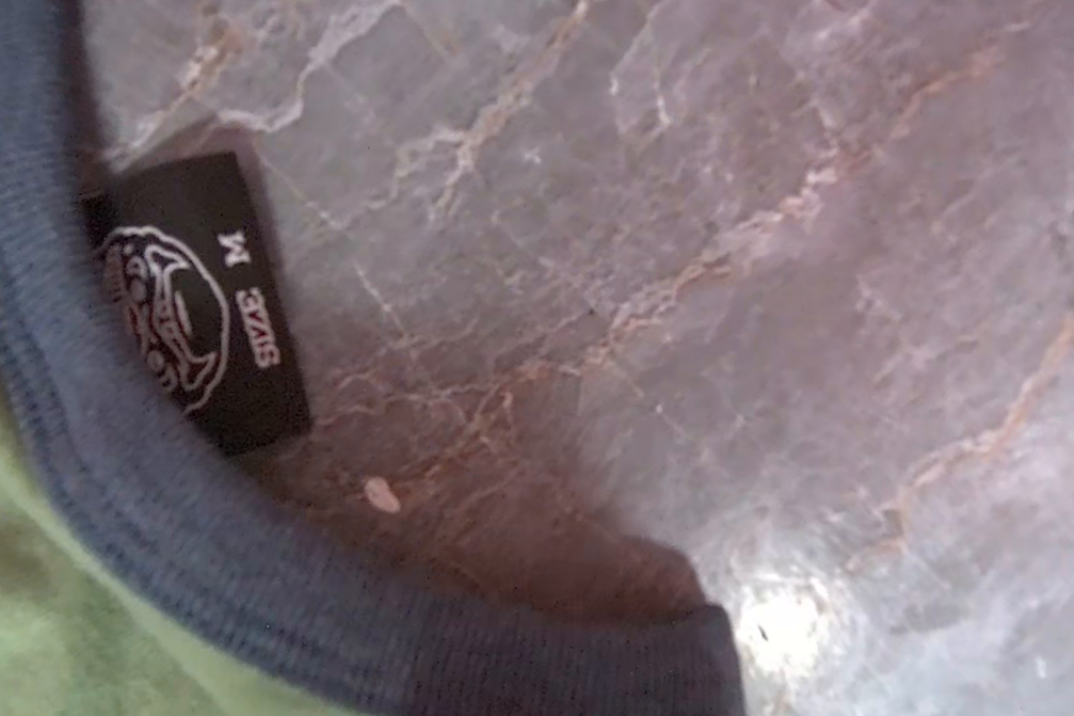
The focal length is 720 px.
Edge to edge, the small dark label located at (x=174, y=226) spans 2 cm.
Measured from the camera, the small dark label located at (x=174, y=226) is 10 cm away.
